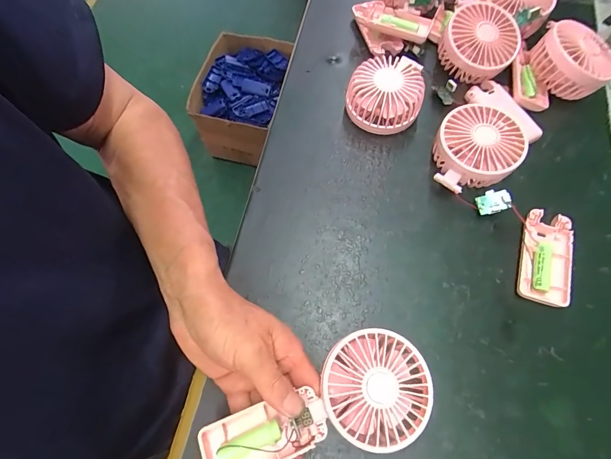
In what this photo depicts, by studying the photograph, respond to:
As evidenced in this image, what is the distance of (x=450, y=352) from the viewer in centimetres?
31.0

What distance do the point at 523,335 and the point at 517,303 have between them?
3.0 cm

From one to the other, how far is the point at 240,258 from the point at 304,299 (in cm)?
7.8

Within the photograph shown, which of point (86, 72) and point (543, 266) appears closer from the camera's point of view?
point (86, 72)

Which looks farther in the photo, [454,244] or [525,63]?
[525,63]

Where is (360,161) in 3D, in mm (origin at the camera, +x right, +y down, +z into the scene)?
(65, -79, 390)

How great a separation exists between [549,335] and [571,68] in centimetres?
29.3

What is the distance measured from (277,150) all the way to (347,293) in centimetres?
19.1

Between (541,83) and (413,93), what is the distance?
171 millimetres

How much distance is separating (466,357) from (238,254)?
24.1 cm

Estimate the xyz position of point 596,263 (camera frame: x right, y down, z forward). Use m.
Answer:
(0.296, 0.034, 0.340)

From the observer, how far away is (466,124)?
35.5 centimetres

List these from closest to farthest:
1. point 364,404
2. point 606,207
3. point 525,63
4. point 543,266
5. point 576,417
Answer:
1. point 364,404
2. point 576,417
3. point 543,266
4. point 606,207
5. point 525,63

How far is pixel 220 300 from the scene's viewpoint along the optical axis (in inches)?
10.34

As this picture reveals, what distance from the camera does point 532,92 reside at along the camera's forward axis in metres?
0.40

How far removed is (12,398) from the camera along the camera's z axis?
0.21 m

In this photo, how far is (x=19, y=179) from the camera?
0.679 feet

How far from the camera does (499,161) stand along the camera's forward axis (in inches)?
13.73

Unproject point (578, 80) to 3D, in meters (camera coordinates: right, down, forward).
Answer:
(0.308, -0.168, 0.378)

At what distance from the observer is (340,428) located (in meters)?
0.25

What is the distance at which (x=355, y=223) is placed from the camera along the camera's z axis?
36.3 cm

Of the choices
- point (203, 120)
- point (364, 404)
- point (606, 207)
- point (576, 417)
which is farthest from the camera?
point (203, 120)

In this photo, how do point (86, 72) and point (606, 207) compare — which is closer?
point (86, 72)
